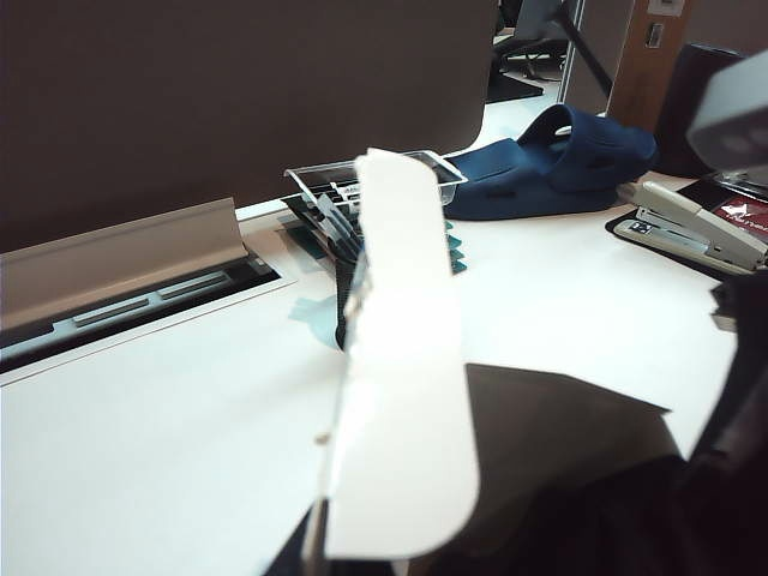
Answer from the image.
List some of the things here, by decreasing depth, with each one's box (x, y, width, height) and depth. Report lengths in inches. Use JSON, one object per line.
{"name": "blue slipper", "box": [445, 104, 213, 116], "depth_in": 26.2}
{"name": "stapler", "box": [613, 181, 155, 94], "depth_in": 24.7}
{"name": "clear plastic box", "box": [284, 150, 183, 55], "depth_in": 23.7}

